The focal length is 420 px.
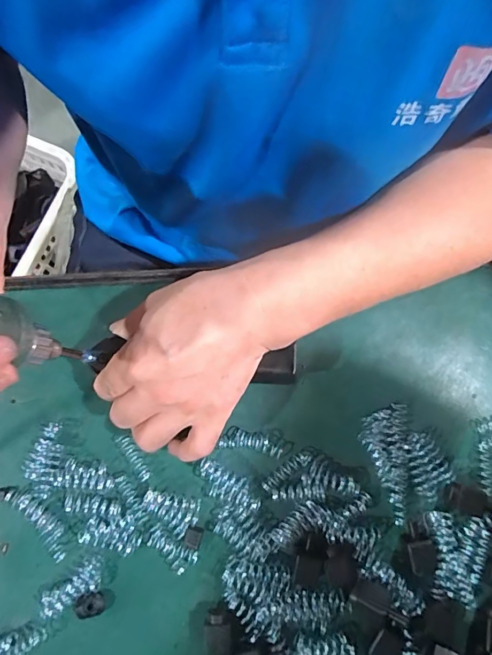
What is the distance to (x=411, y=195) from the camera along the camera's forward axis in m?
0.255

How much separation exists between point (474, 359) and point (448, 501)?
0.369 ft

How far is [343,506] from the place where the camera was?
12.31 inches

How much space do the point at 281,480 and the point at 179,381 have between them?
0.127 metres

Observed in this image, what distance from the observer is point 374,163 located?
0.810 ft

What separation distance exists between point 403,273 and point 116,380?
18.6 centimetres

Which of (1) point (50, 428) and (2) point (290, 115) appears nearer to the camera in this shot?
(2) point (290, 115)

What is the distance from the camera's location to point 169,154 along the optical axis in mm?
283

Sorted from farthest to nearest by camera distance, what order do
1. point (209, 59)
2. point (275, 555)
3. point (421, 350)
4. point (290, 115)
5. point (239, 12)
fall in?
point (421, 350)
point (275, 555)
point (290, 115)
point (209, 59)
point (239, 12)

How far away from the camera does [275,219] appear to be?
12.65 inches

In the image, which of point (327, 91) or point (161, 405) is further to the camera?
point (161, 405)

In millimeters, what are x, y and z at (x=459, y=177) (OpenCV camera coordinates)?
(124, -88, 247)

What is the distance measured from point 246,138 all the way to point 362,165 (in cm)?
7.0

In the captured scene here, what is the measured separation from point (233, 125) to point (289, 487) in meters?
0.251

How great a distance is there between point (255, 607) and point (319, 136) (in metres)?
0.313

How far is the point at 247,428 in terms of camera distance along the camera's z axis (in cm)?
32.8

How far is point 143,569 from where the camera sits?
311mm

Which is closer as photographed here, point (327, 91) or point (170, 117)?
point (327, 91)

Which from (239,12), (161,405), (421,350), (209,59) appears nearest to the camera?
(239,12)

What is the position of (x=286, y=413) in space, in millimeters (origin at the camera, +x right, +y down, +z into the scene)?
(32, 67, 333)

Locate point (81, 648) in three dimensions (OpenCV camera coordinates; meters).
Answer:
(-0.116, 0.226, 0.299)

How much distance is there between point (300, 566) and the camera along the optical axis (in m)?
0.296

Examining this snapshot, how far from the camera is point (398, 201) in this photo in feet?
0.841
